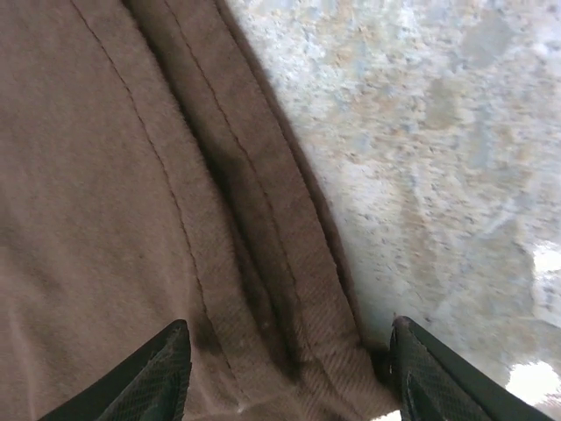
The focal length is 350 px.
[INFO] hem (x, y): (289, 263)
